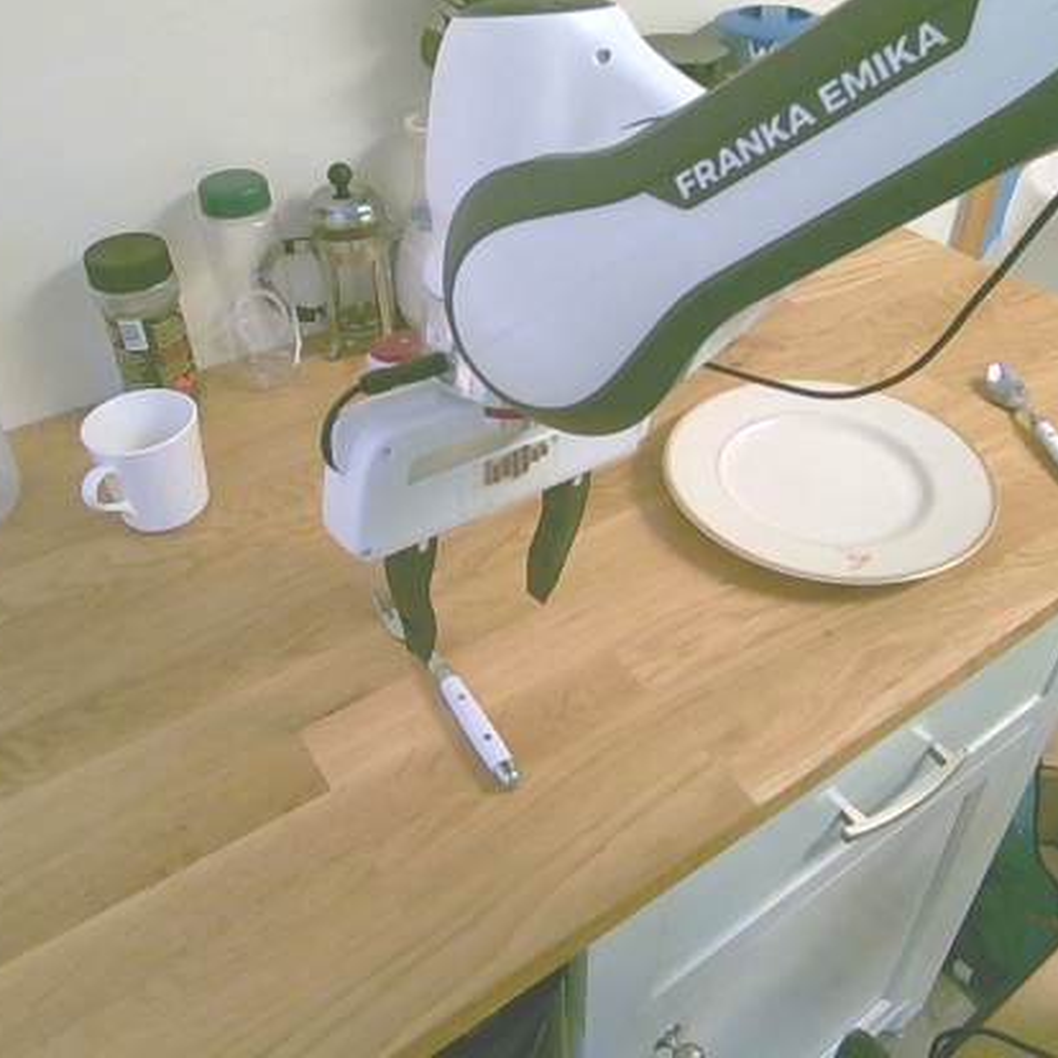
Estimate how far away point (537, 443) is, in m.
0.539
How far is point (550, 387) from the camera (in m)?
0.343
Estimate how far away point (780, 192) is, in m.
0.291
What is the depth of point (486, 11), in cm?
41.4
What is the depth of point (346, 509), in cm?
48.6
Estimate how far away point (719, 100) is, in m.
0.293
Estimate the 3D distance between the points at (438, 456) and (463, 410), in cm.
2.7
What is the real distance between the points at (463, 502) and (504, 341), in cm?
19.4
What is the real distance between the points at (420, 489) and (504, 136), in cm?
17.6
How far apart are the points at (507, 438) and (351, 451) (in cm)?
8.9
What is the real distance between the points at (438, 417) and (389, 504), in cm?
4.9
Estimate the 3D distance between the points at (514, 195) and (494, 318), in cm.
4.1
